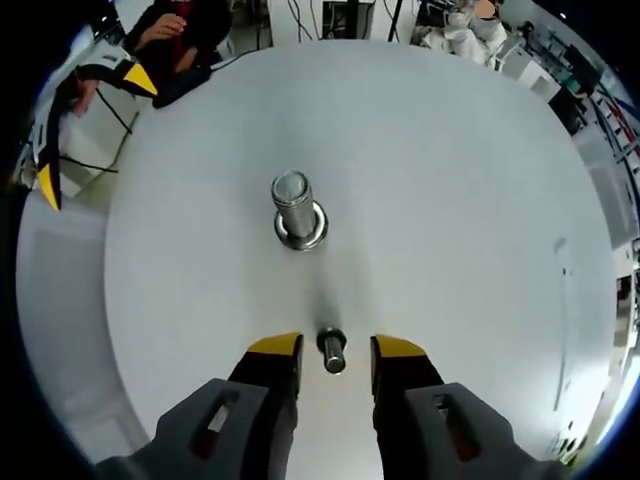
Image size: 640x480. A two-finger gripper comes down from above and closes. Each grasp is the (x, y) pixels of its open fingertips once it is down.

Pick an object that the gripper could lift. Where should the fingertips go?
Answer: [[264, 221], [332, 210]]

